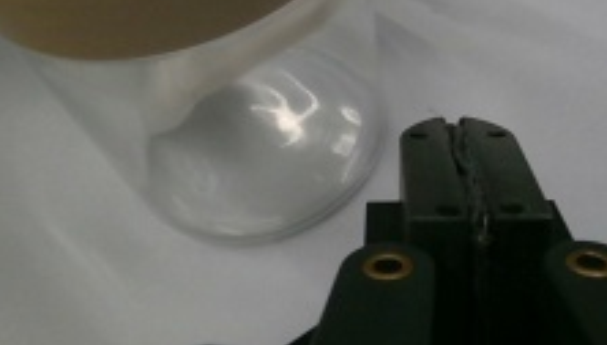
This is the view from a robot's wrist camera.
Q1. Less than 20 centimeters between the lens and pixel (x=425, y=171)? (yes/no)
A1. Yes.

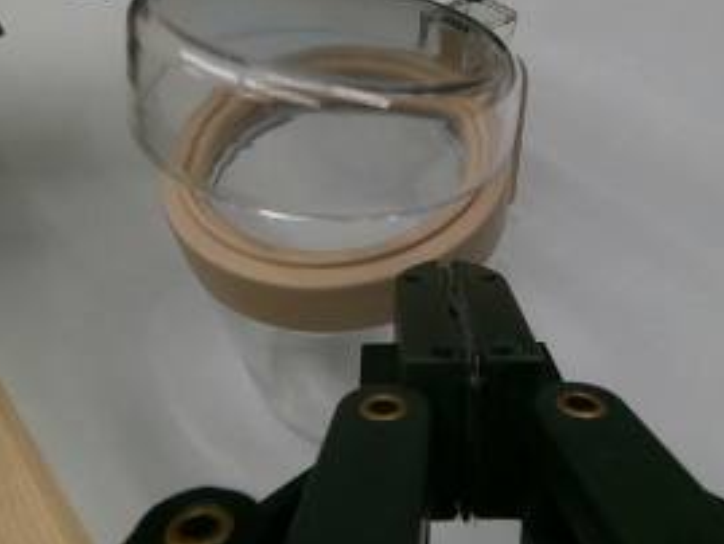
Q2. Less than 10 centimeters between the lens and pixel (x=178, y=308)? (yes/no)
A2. No.

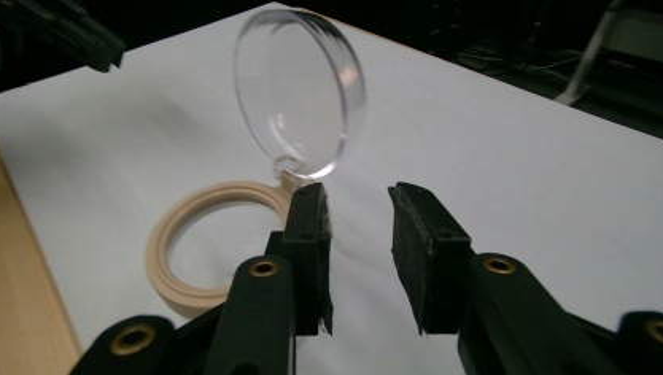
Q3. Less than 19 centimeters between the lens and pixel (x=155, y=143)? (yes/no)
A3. No.

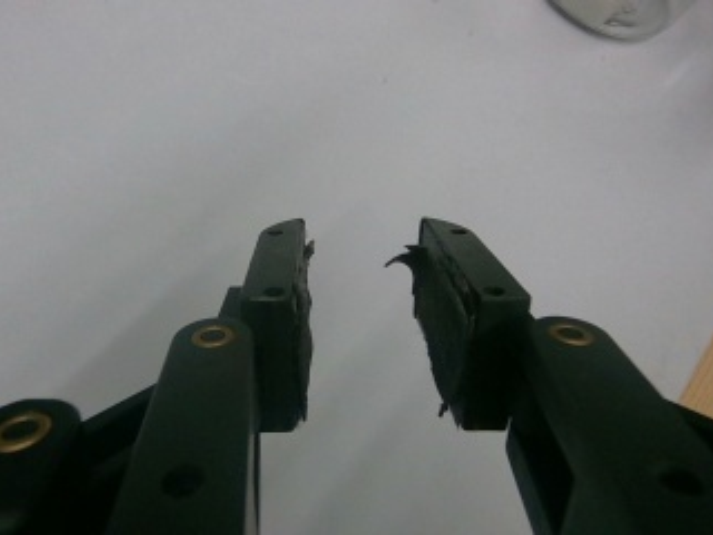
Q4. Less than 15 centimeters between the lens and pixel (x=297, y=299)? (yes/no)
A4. Yes.

